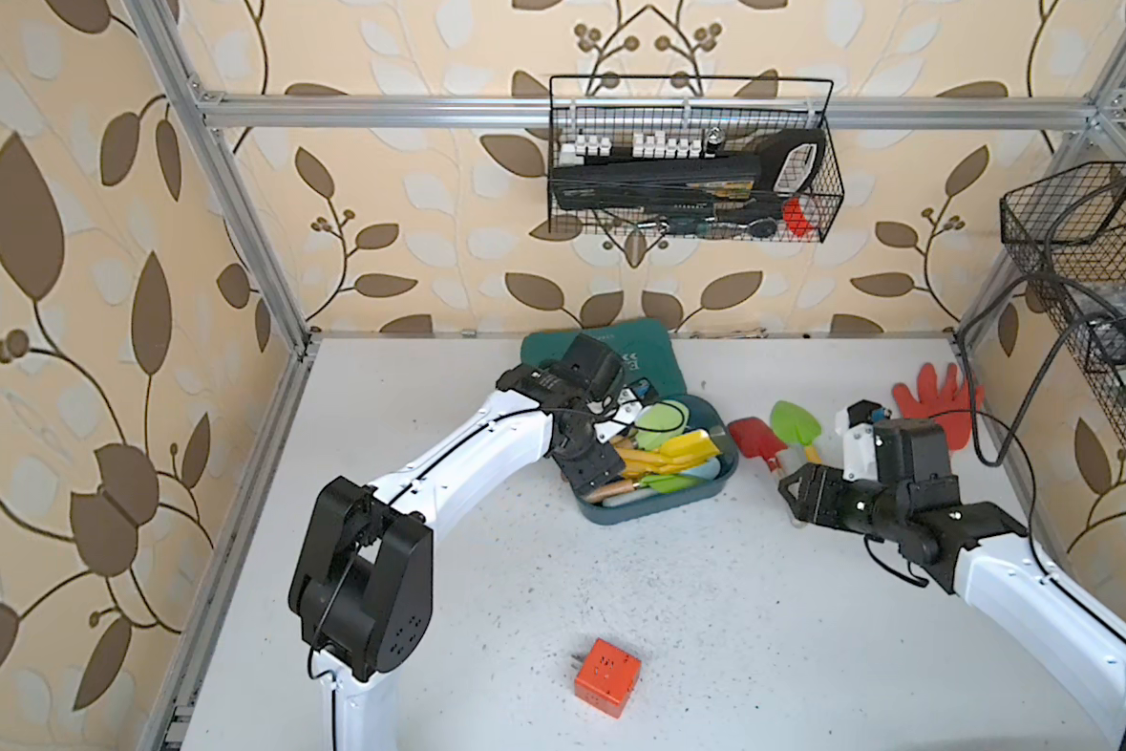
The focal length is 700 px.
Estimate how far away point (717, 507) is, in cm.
101.9
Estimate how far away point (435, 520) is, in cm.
52.1
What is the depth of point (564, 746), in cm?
82.3
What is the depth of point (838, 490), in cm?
77.2
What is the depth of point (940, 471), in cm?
65.9
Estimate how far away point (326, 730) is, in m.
0.603
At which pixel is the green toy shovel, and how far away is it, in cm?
(796, 426), 108.0 cm
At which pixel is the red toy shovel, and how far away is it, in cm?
(752, 436), 108.8 cm
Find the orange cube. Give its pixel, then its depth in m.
(607, 676), 0.808 m
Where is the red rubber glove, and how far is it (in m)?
(932, 400), 1.141 m
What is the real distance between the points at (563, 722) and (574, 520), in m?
0.268
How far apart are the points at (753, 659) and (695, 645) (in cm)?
7.2
